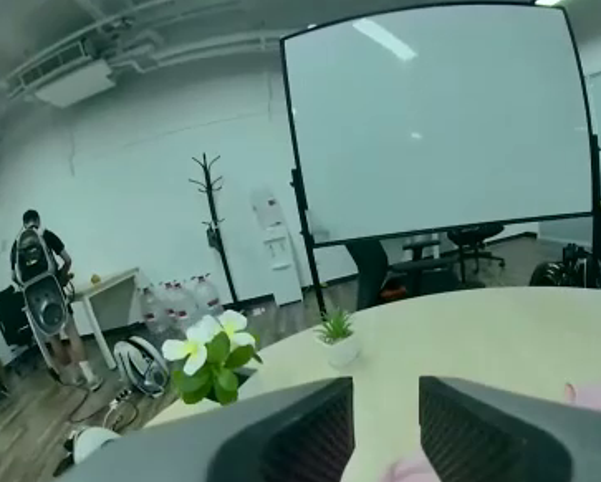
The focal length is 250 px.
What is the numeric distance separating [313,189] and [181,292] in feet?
7.516

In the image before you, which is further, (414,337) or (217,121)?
(217,121)

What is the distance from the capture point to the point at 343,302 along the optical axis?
2.445 metres

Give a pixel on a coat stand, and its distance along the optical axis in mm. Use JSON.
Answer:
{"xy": [214, 234], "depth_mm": 2747}

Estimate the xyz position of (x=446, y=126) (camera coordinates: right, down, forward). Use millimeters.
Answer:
(492, -425, 747)

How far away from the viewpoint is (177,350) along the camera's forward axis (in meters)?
0.242

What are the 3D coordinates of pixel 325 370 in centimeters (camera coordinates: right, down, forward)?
(3.0, 19.7, 35.8)

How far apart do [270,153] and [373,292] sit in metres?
2.117

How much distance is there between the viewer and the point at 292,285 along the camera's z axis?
2771 mm

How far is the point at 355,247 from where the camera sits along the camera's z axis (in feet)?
3.856

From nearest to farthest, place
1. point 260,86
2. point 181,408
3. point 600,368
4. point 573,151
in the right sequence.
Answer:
point 600,368 → point 181,408 → point 573,151 → point 260,86

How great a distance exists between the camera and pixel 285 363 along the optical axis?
0.406 meters

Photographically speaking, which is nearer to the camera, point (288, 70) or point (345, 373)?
point (345, 373)

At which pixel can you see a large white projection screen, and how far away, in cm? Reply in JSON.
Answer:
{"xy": [437, 128], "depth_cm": 76.1}

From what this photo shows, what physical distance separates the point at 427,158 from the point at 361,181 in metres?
0.262

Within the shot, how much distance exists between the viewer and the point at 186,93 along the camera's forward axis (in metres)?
2.775

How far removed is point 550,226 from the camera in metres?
2.561

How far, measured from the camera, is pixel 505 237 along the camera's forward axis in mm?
3066

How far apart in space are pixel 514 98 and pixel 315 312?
2241 mm
